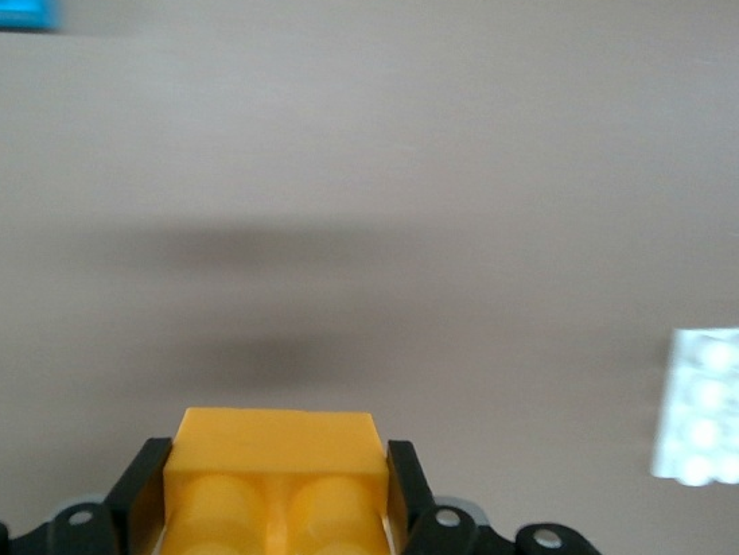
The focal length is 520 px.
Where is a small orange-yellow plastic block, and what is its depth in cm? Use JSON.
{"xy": [271, 488], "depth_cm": 14.2}
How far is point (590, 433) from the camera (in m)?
0.41
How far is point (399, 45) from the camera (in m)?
0.34
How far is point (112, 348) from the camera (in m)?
0.35
